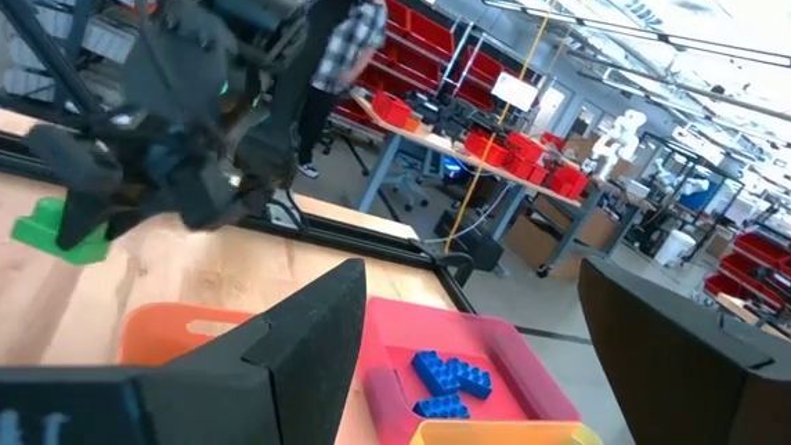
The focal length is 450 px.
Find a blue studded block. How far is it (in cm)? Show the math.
Location: (475, 380)
Endpoints: (447, 367), (491, 389)
Apparent size = sqrt((491 - 447)^2 + (389 - 367)^2) = 49 px
True size: about 6.7 cm
Distance from the camera = focal length * true size / apparent size = 450 * 6.7 / 49 = 61.5 cm
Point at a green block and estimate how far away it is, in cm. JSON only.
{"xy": [35, 230], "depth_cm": 36.8}
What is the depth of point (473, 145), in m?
3.010
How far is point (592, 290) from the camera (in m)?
0.099
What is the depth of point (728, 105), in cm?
485.7
